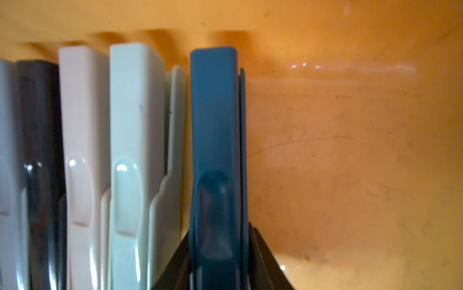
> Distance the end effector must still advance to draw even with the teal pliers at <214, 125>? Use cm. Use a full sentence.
Along the tool axis, the teal pliers at <214, 125> sits beyond the tool tip by 0.7 centimeters.
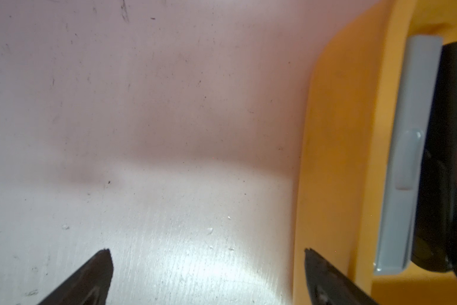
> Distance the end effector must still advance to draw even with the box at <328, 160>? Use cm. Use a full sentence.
Along the tool axis, the box at <328, 160> sits beyond the tool tip by 2.8 centimeters.
